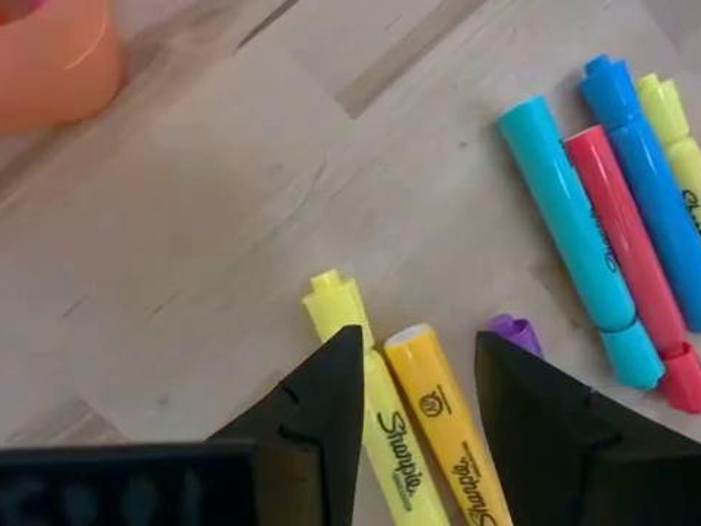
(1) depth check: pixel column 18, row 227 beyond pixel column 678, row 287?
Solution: No
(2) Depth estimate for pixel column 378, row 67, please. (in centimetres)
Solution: 17.4
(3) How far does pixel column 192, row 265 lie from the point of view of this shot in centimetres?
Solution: 16.0
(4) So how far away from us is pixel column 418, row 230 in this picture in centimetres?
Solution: 17.6
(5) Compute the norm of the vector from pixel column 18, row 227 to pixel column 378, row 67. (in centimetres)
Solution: 13.0
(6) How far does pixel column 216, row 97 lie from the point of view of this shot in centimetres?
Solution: 16.3
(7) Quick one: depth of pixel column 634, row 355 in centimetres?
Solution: 17.5
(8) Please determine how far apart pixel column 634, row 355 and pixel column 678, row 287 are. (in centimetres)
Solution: 3.7
